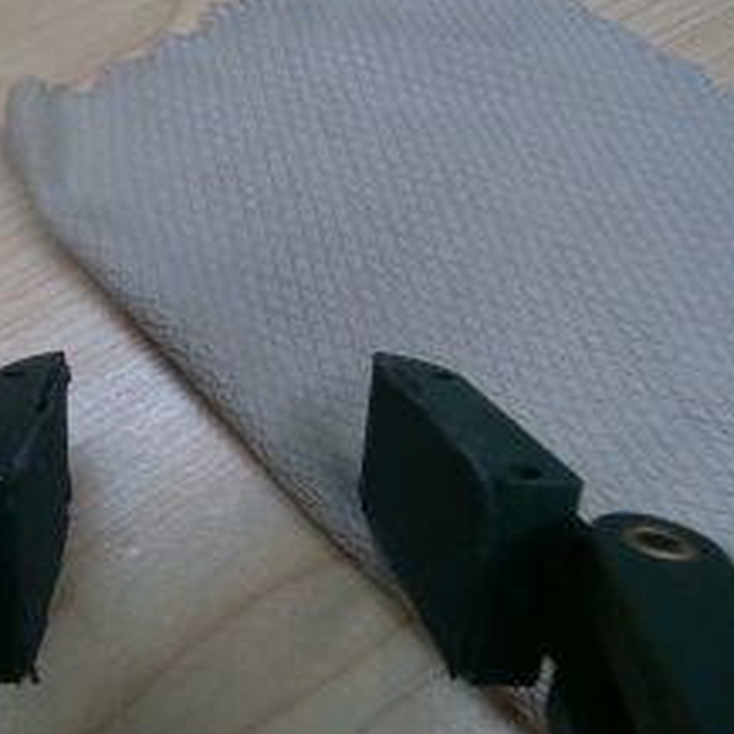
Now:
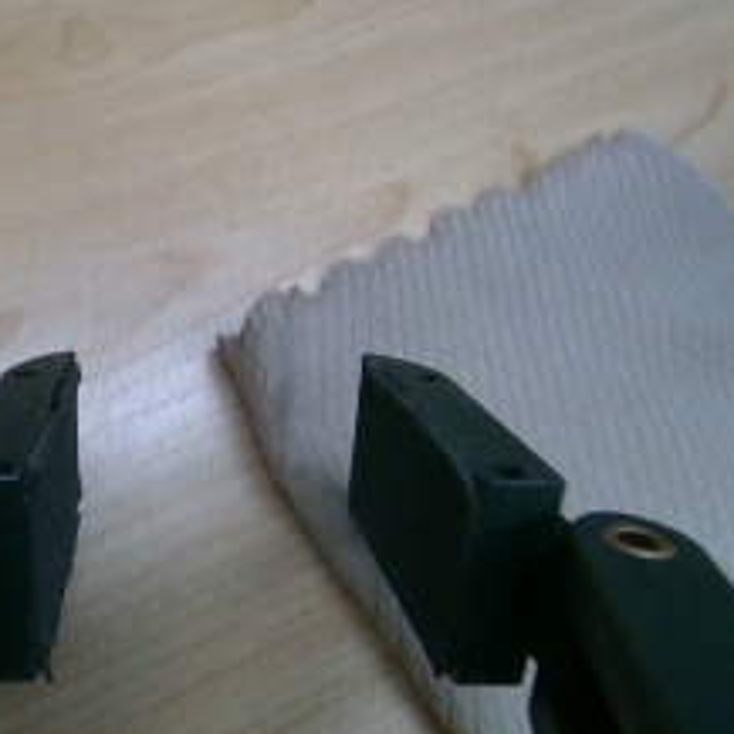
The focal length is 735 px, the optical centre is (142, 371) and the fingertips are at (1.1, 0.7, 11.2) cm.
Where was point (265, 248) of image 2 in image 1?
[46, 69]
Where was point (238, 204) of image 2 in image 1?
[19, 39]
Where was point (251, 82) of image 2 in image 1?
out of view
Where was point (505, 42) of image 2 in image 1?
out of view
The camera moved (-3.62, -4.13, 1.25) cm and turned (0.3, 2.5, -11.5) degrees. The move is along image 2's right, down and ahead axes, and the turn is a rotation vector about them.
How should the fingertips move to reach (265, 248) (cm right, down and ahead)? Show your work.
Same point in image 1: (46, 69)
Lens distortion: small
With the camera's turn undone = (46, 69) rotated by (-0.3, -2.5, 11.5) degrees = (76, 56)
Disparity in y = 56 - 248 = -192 px
Pixels from centre = 56 - 371 = -315 px
Depth = (focal length * move down - pixels from centre * move ahead) / disparity = (735 * (-4.13) - (-315) * 1.25) / (-192) = (-3035.55 - (-393.75)) / (-192) = -2641.8 / (-192) = 13.8 cm
Right of the camera = (x - centre x) * depth / focal length = (265 - 142) * 13.8 / 735 = 2.3 cm
Down from the camera = (y - centre y) * depth / focal length = (248 - 371) * 13.8 / 735 = -2.3 cm
Offset = (right, down, depth) - fingertips = (2.3, -2.3, 13.8) - (1.1, 0.7, 11.2) = (1.2, -3.0, 2.6) cm
Between the fingers? no
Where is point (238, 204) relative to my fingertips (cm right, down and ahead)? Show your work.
Same point in image 1: (19, 39)
Lens distortion: small
With the camera's turn undone = (19, 39) rotated by (-0.3, -2.5, 11.5) degrees = (55, 20)
Disparity in y = 20 - 204 = -184 px
Pixels from centre = 20 - 371 = -351 px
Depth = (focal length * move down - pixels from centre * move ahead) / disparity = (735 * (-4.13) - (-351) * 1.25) / (-184) = (-3035.55 - (-438.75)) / (-184) = -2596.8 / (-184) = 14.1 cm
Right of the camera = (x - centre x) * depth / focal length = (238 - 142) * 14.1 / 735 = 1.8 cm
Down from the camera = (y - centre y) * depth / focal length = (204 - 371) * 14.1 / 735 = -3.2 cm
Offset = (right, down, depth) - fingertips = (1.8, -3.2, 14.1) - (1.1, 0.7, 11.2) = (0.7, -3.9, 2.9) cm
Between the fingers? no
